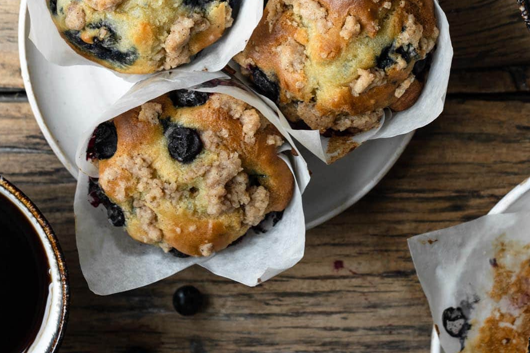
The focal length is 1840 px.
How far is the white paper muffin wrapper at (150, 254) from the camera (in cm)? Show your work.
Endpoints: (77, 181), (309, 181)
True span ~ 8.4 cm
Span in the image = 309 - 77 = 232 px
Distance from the camera = focal length * true span / span in the image = 1840 * 8.4 / 232 = 66.6 cm
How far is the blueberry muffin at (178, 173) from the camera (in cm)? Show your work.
Endpoints: (98, 174), (293, 174)
True span ~ 7.0 cm
Span in the image = 293 - 98 = 195 px
Distance from the camera = focal length * true span / span in the image = 1840 * 7.0 / 195 = 66.1 cm
